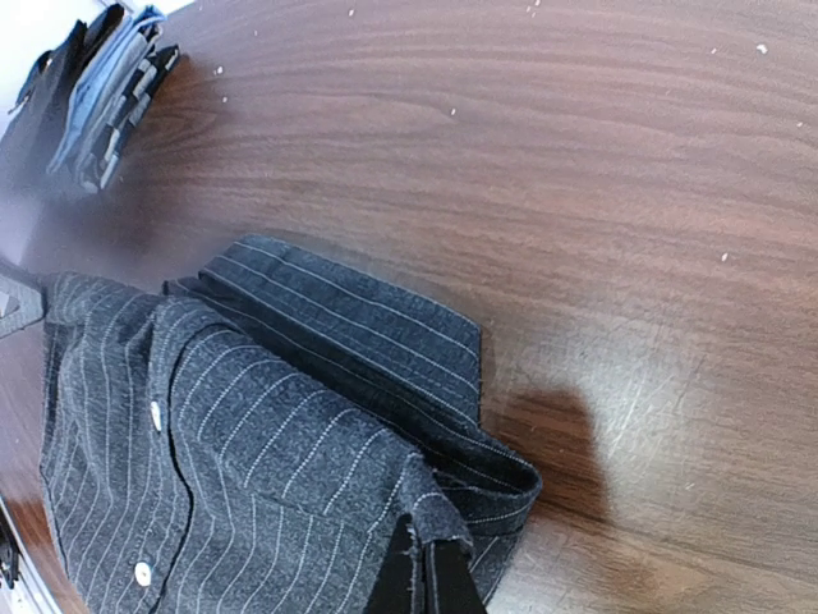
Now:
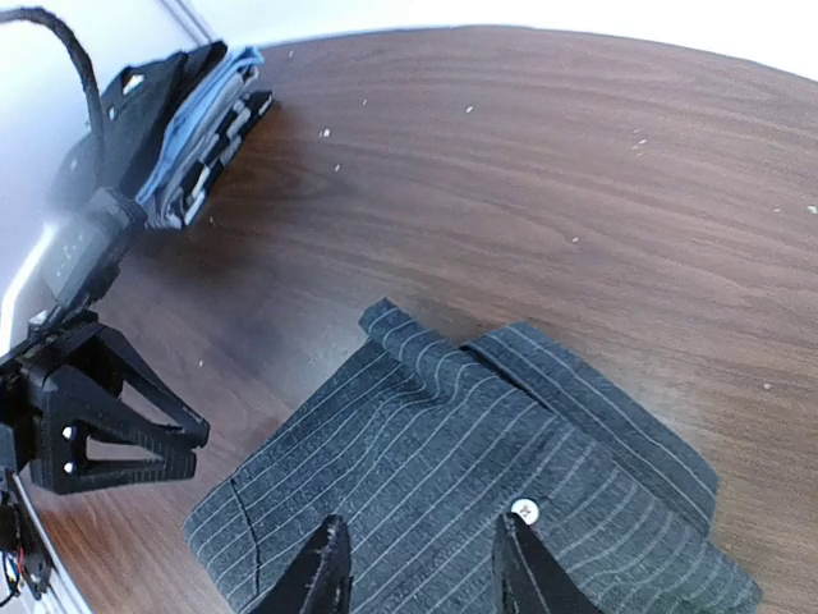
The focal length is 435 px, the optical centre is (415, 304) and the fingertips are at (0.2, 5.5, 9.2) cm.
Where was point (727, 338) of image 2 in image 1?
[660, 199]
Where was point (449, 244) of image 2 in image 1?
[318, 146]
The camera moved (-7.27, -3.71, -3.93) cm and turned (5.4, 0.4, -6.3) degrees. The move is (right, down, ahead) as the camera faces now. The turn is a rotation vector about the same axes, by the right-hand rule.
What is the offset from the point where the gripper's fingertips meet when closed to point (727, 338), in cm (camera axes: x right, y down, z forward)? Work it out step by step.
In image 1: (660, 199)
Lens distortion: too large to triangulate
Estimated depth ≈ 20.3 cm
Right of the camera ≈ 17.9 cm
Down from the camera ≈ 1.9 cm
From the fingertips = (right, down, depth) - fingertips = (17.9, 1.9, 20.3) - (0.2, 5.5, 9.2) = (17.7, -3.6, 11.1) cm
Would the fingertips close on that exact spot? no
